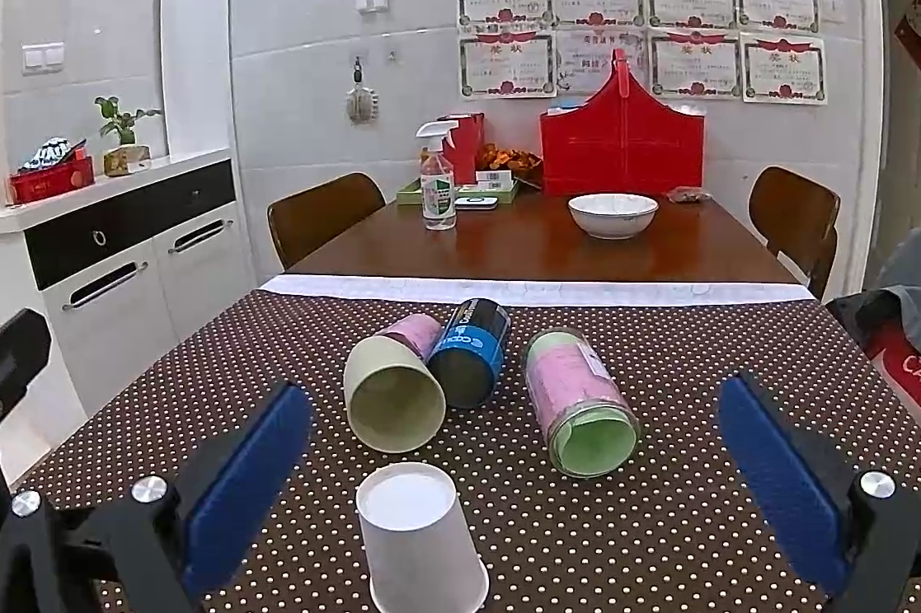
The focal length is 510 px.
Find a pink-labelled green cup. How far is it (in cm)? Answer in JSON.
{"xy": [581, 405], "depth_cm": 34.4}
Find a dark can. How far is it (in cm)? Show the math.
Position in the image: (472, 356)
Endpoints: (437, 340), (503, 366)
Size in pixels = sqrt((503 - 437)^2 + (366 - 340)^2) = 71 px
True size ≈ 6.3 cm
Depth = focal length * true size / size in pixels = 510 * 6.3 / 71 = 45.3 cm
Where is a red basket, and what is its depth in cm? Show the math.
Position in the image: (622, 146)
Endpoints: (539, 123), (704, 127)
Size in pixels = sqrt((704 - 539)^2 + (127 - 123)^2) = 165 px
True size ≈ 41.9 cm
Depth = focal length * true size / size in pixels = 510 * 41.9 / 165 = 129.5 cm
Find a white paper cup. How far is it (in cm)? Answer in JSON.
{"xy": [422, 549], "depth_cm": 21.3}
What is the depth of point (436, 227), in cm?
102.2
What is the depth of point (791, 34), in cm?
125.6
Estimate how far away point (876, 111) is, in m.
1.272
